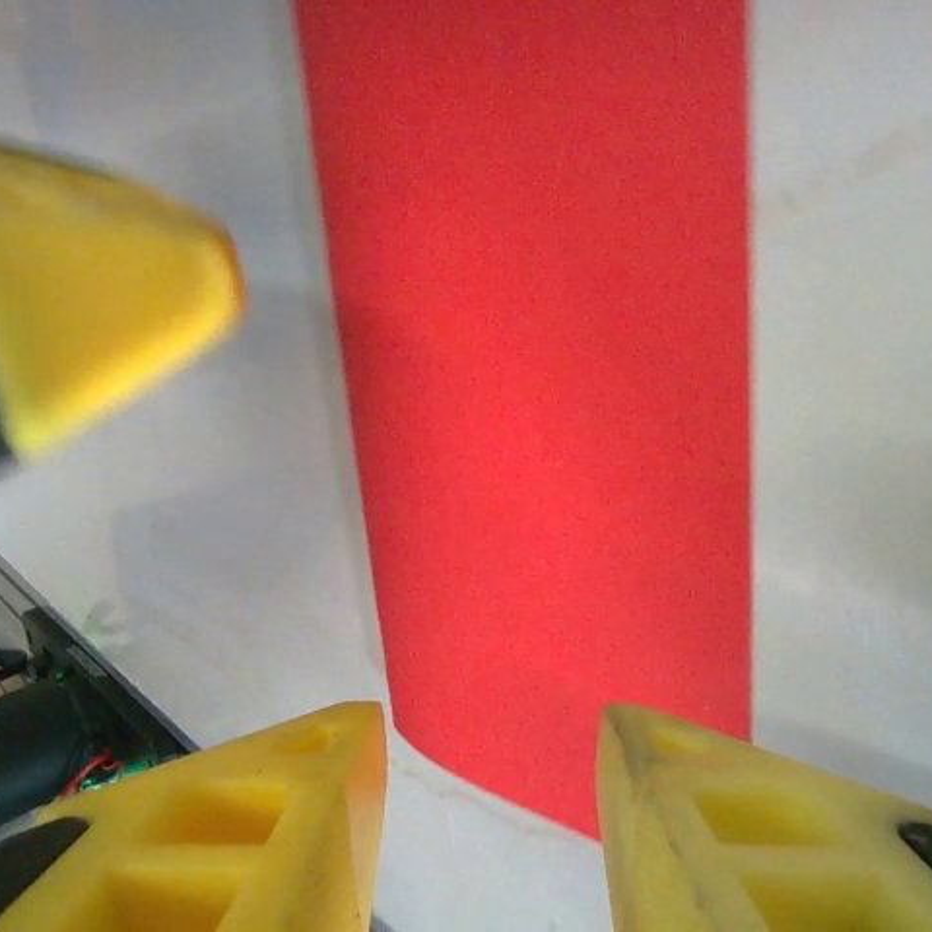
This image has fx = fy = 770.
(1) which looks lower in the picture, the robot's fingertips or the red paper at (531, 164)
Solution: The robot's fingertips
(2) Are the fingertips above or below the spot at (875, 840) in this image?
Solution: Above
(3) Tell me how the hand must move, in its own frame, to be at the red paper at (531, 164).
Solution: 6 millimetres to the right, 60 millimetres up, 71 millimetres forward
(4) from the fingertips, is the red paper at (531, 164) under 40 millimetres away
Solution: Nope
